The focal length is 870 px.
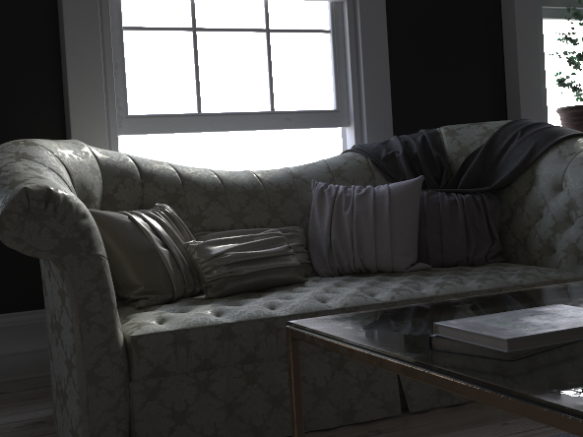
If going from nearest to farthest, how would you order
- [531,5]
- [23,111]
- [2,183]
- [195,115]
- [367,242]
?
[2,183], [367,242], [23,111], [195,115], [531,5]

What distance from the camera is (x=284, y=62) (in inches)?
192

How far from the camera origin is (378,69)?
5004 mm

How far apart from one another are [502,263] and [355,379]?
3.88ft

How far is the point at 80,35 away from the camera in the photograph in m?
4.30

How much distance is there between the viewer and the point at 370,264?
3.92 meters

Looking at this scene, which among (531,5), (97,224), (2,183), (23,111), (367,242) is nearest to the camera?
(2,183)

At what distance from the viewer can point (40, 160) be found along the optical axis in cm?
321

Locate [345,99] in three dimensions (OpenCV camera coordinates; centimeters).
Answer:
(31, -68, 501)

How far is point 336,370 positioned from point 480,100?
2791mm

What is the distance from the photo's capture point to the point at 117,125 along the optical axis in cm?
447

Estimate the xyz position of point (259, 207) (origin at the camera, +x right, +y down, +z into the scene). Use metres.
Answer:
(-0.15, -0.05, 4.11)

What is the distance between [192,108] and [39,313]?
132 centimetres

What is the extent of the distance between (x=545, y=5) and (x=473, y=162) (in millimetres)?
1811

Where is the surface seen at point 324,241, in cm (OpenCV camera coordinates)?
(15, 11, 399)

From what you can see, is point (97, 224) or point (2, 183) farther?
point (97, 224)

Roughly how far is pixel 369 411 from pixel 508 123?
5.95 feet

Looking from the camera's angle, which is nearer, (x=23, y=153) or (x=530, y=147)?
(x=23, y=153)

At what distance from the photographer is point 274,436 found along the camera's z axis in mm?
3065

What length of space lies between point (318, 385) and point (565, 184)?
155 centimetres

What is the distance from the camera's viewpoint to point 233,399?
10.0 ft

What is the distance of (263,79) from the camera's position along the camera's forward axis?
483 cm
